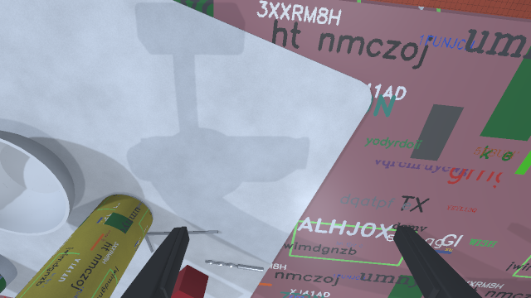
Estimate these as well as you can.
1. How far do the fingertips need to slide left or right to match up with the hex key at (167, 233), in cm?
11.9 cm to the left or so.
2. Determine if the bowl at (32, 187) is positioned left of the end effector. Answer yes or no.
yes
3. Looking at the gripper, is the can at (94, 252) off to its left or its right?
Left, I think.
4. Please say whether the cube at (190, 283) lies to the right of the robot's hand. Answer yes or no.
no
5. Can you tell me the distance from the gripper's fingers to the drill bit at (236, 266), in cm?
21.5 cm in a straight line.
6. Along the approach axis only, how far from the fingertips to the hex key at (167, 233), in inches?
I'd say 4.4 in.
